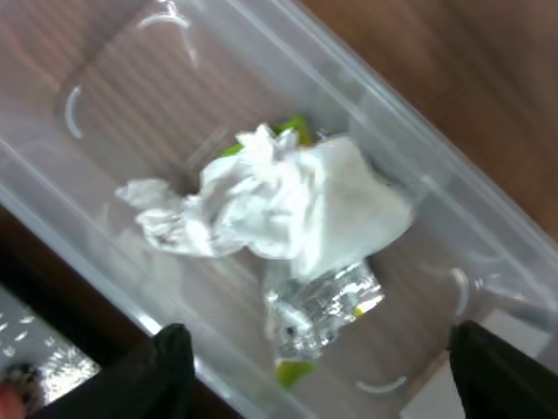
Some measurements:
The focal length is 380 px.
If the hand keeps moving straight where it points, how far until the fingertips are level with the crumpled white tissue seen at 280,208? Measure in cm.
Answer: 11.7
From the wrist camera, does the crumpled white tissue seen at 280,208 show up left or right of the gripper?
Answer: left
